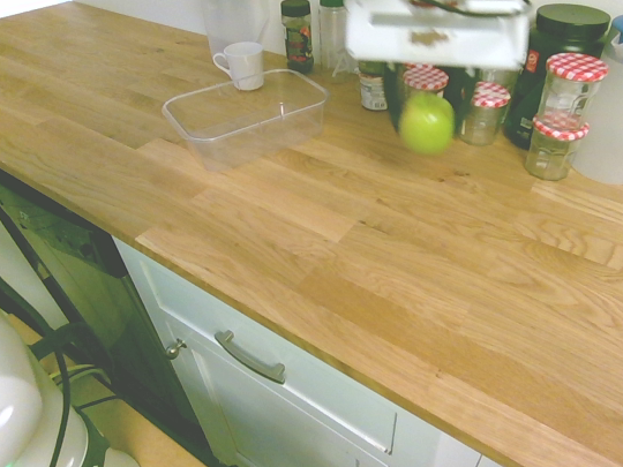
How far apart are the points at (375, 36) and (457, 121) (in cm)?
14.3
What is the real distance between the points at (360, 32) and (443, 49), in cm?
9.6
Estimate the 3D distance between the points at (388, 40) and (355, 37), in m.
0.04
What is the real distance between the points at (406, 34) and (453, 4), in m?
0.06
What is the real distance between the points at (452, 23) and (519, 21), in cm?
6.8
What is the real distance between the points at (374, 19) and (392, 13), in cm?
2.2
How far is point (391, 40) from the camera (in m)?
0.51
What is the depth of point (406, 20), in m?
0.50
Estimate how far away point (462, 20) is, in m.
0.48
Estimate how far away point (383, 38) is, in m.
0.51
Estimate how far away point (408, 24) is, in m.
0.50
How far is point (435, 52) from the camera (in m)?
0.51
